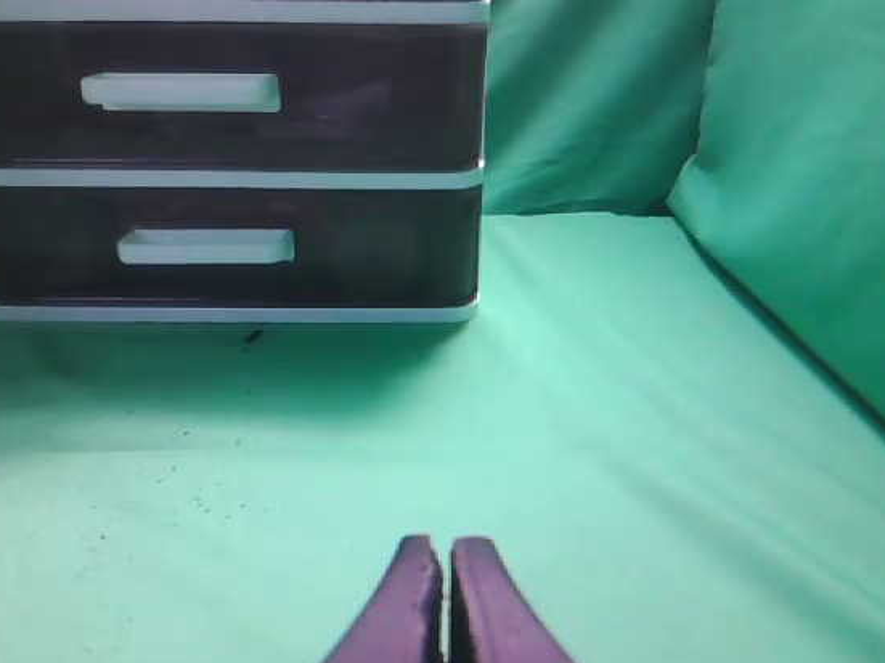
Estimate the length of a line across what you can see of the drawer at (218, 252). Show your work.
True size ≈ 7.7 cm
Endpoints: (218, 190), (218, 307)
Apparent size = 307 - 190 = 117 px
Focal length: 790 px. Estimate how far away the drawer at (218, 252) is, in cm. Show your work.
Depth = focal length · true size / apparent size = 790 · 7.7 / 117 = 52.0 cm
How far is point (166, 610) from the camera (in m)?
0.315
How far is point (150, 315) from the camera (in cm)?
51.4
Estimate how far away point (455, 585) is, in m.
0.099
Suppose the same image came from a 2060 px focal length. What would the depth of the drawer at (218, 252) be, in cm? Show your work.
Depth = focal length · true size / apparent size = 2060 · 7.7 / 117 = 135.6 cm
